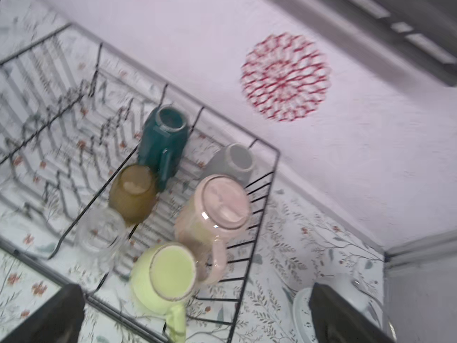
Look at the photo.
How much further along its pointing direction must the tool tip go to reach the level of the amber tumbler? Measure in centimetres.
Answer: about 22.6 centimeters
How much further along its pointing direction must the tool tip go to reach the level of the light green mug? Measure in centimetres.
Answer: about 13.5 centimeters
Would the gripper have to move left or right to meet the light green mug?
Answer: left
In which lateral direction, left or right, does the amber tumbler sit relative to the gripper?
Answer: left
